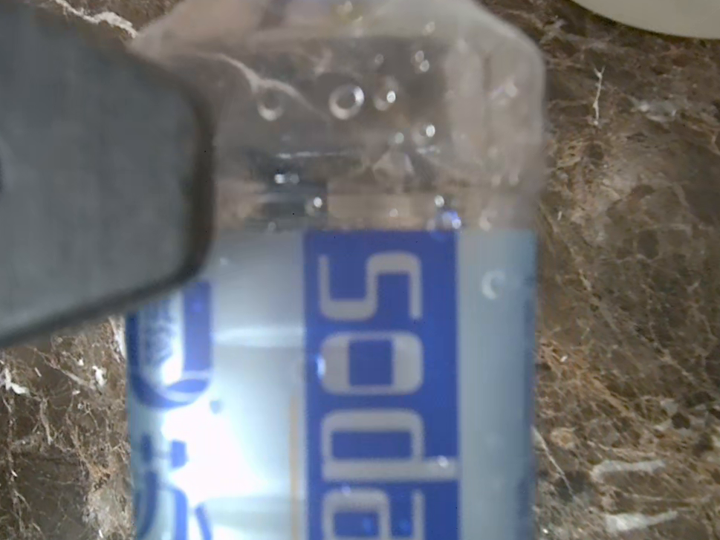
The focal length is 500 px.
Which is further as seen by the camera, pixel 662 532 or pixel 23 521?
pixel 23 521

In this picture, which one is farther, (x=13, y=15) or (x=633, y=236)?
(x=633, y=236)

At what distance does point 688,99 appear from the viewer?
20.7cm

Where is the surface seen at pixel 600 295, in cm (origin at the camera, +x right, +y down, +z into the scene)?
(9.4, 0.9, 20.0)

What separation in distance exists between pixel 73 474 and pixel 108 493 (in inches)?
1.06

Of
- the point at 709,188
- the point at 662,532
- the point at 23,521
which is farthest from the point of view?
the point at 23,521

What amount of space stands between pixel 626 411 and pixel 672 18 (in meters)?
0.145

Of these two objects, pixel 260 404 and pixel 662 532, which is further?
pixel 662 532

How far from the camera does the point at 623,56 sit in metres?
0.219

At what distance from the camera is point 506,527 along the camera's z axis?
0.054 meters

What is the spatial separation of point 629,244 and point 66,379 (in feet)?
0.961

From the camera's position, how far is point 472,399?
0.053 metres

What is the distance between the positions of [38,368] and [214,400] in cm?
29.8

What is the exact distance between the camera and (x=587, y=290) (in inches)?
7.96

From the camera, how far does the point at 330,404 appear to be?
0.051 meters

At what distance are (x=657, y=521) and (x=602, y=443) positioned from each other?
0.028 m

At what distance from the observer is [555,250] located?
0.687 feet

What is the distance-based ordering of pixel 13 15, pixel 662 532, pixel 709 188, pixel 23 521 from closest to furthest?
pixel 13 15, pixel 662 532, pixel 709 188, pixel 23 521

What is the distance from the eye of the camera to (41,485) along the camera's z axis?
0.878 ft

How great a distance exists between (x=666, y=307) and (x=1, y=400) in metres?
0.351

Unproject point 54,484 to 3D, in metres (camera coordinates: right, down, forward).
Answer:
(-0.168, 0.110, 0.265)

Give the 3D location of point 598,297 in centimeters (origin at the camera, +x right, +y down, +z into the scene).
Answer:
(9.3, 1.0, 20.1)

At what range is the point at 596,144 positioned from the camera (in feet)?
0.703
